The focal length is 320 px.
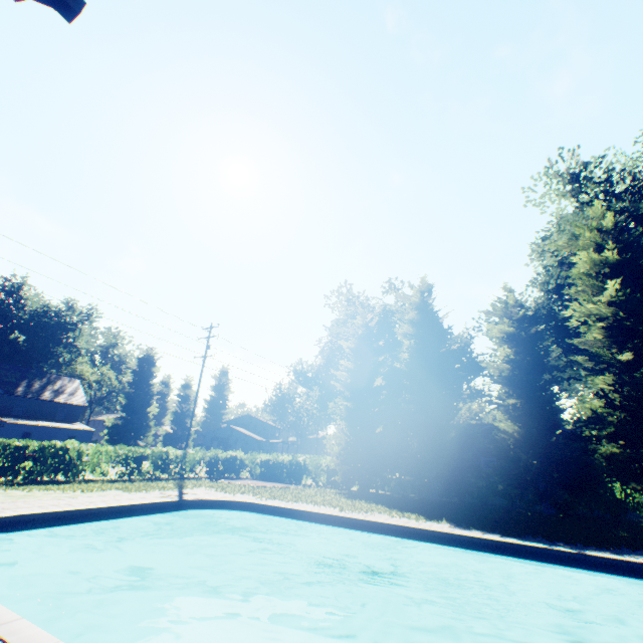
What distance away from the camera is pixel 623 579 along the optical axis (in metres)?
8.08

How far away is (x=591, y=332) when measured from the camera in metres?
16.5

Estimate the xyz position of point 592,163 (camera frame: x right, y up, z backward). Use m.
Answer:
(20.82, 12.17, -24.72)

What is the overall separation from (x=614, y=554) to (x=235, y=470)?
2351cm

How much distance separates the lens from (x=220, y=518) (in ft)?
43.9

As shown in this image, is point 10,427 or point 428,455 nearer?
point 428,455

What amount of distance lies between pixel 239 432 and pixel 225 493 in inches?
2026

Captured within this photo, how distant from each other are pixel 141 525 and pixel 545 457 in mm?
17918

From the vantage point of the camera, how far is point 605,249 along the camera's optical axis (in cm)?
1770

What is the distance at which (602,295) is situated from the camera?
1772 centimetres

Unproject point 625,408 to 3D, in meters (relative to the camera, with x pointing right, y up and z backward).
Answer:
(13.96, -3.99, -14.77)

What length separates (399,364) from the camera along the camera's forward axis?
21.8 meters

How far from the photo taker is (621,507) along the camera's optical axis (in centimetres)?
1633

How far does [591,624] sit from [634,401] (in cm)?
1095

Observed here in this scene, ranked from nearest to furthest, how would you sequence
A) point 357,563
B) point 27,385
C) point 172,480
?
point 357,563 → point 172,480 → point 27,385

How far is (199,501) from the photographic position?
13.3 metres

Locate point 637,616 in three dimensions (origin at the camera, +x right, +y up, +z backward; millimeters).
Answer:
(7628, -7119, -7762)

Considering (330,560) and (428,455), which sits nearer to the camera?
(330,560)

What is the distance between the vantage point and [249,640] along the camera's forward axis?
28.6 ft

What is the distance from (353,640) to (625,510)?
15.6m

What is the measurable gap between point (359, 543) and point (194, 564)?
671 cm

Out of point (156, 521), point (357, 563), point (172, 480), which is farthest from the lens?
point (172, 480)

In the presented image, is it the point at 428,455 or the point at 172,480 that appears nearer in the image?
the point at 428,455
